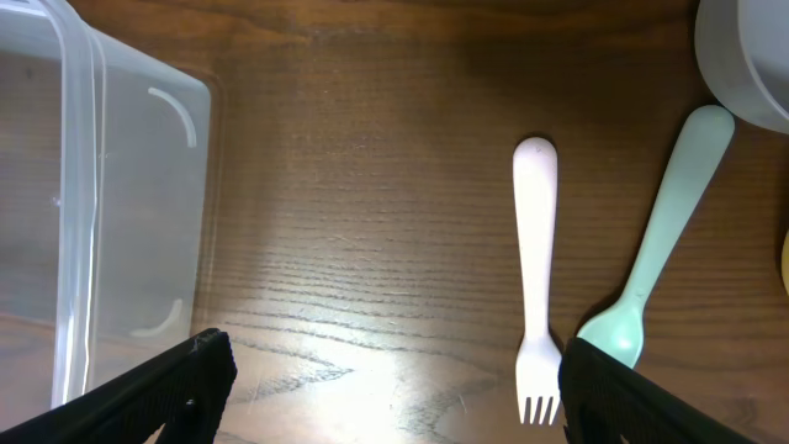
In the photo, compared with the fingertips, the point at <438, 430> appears lower.
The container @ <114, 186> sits 7.2 inches from the gripper's fingertips.
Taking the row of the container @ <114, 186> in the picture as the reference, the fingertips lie below it.
